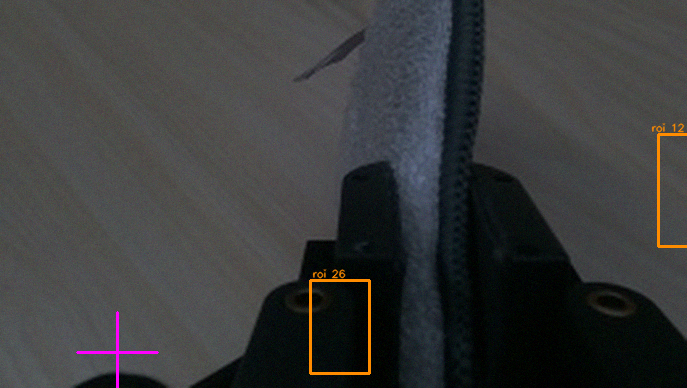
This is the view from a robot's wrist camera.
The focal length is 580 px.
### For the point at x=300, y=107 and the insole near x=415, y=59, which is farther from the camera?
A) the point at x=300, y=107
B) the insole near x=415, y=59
A)

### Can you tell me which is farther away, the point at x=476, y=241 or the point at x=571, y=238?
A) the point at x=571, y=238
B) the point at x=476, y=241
A)

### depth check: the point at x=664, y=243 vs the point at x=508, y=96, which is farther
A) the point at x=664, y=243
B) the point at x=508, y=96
B)

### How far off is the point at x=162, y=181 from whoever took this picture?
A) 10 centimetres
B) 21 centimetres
B)

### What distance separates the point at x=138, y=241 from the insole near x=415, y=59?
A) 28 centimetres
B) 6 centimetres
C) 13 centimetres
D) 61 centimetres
C)

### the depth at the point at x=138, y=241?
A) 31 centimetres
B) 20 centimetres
B)

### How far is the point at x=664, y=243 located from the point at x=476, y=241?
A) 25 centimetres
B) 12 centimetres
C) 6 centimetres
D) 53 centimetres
B)

